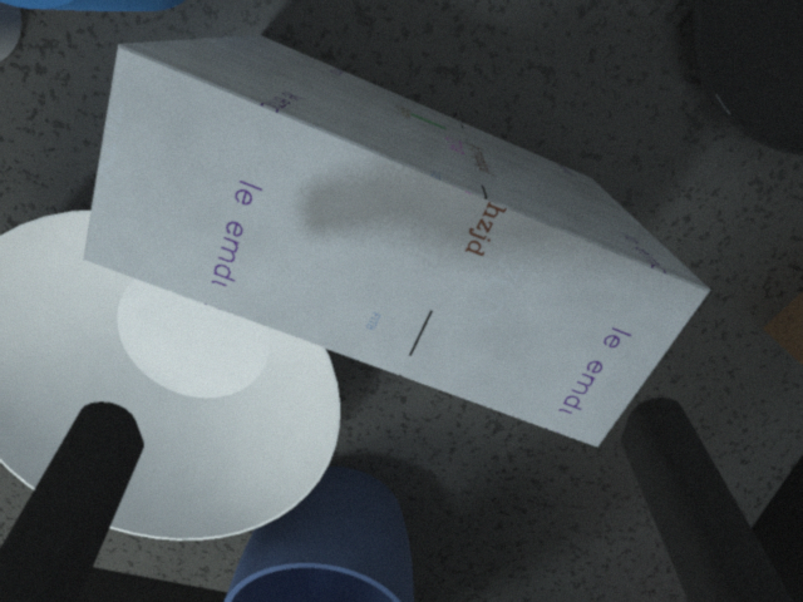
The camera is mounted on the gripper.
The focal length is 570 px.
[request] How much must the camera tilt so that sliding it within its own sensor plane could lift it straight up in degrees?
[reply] 64 deg
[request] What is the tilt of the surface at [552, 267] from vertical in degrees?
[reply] 90 deg
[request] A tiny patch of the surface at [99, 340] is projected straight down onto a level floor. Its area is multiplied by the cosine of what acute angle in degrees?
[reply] 44 deg
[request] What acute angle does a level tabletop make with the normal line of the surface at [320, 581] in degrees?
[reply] 12 deg
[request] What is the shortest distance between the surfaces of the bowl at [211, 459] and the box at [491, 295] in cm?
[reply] 1.2 cm
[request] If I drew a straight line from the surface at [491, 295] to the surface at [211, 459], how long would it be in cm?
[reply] 30.0 cm
